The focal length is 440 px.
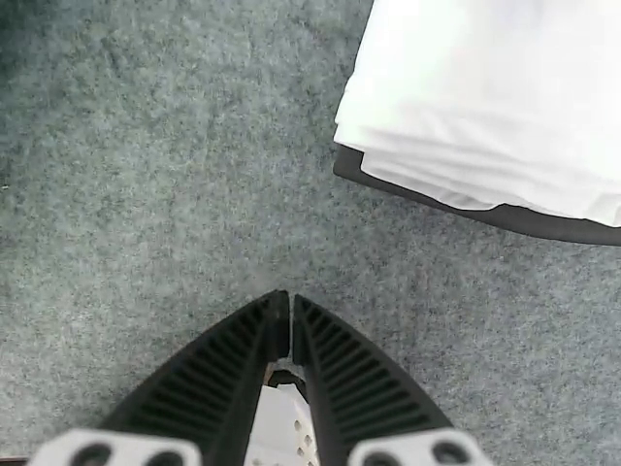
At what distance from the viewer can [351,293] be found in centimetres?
23.9

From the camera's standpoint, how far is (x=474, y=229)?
9.17 inches

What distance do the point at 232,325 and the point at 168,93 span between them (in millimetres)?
142

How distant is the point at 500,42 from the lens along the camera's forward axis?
164mm

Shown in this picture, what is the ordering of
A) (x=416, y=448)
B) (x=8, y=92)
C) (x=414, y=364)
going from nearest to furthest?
(x=416, y=448) < (x=8, y=92) < (x=414, y=364)

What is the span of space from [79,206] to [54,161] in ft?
0.079

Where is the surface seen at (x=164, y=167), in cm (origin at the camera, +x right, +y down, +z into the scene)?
(-7.8, -3.3, 21.8)

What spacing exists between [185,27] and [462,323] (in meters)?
0.208

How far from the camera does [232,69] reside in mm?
209

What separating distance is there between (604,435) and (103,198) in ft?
1.055

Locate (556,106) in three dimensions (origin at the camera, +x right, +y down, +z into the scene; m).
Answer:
(0.088, -0.048, 0.164)

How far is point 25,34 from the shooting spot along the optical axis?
20.2 centimetres

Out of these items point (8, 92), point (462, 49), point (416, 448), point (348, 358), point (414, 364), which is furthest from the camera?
point (414, 364)

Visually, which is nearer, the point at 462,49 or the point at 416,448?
the point at 416,448

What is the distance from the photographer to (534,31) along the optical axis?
0.537 ft

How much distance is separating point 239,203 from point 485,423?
7.64 inches

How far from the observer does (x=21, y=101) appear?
8.20 inches

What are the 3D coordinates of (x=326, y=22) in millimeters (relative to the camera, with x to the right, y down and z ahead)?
(3, -99, 206)

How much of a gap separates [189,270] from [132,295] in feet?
0.111

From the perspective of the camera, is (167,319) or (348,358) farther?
(167,319)

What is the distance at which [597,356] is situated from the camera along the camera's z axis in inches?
10.05

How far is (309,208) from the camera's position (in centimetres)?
22.6

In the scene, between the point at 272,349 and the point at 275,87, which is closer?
the point at 272,349
